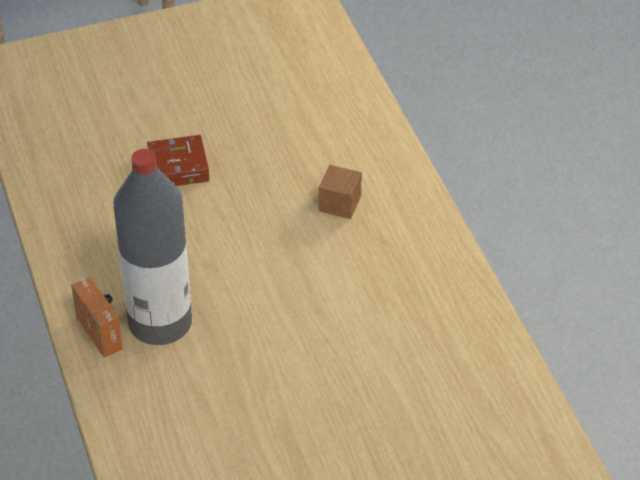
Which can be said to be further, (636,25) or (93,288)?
(636,25)

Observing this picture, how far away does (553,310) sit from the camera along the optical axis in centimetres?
346.2

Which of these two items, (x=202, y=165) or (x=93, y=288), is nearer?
(x=93, y=288)

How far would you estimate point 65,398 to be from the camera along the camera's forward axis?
3.30 meters

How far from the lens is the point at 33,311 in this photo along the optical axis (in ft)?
11.34

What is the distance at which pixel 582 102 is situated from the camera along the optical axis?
390.0 centimetres

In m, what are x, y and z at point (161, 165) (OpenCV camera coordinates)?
(-0.233, -0.109, 2.452)

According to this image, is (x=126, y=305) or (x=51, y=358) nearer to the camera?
(x=126, y=305)

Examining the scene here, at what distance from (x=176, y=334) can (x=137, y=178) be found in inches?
10.91

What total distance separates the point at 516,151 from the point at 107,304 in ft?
5.76

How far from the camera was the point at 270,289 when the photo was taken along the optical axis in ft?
7.63

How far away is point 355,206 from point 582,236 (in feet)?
4.23

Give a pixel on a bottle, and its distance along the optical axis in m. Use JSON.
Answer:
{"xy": [153, 253], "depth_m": 2.122}

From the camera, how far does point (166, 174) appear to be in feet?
8.01

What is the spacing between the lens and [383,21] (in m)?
4.10

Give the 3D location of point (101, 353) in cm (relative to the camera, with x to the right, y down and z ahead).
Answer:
(-29.3, 15.2, 224.0)

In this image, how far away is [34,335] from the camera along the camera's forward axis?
3.41 m

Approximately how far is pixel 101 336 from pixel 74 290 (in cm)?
7.7
